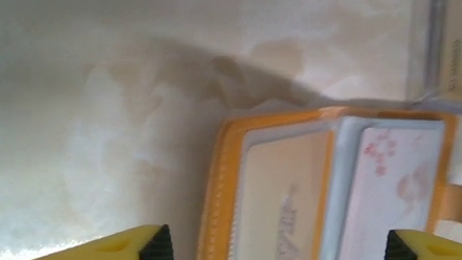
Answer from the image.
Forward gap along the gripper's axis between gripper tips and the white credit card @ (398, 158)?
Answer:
around 9.1 centimetres
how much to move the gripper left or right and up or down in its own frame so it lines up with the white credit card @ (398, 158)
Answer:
right: 5.6 centimetres, down: 3.8 centimetres
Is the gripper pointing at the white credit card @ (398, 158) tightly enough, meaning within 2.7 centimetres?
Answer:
no
